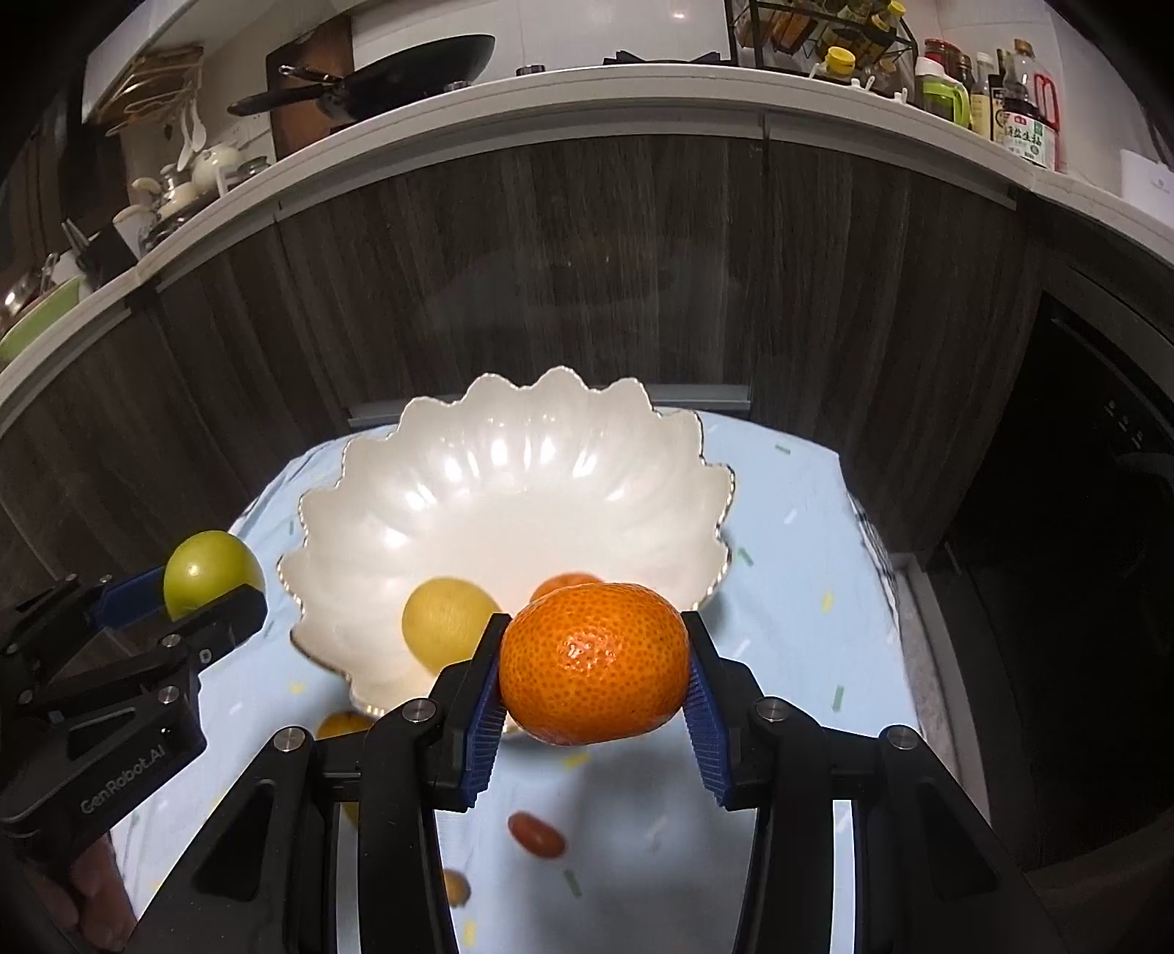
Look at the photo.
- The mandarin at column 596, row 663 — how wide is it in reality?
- I'd estimate 4.0cm.
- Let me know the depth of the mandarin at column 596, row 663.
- Close to 8.4cm.
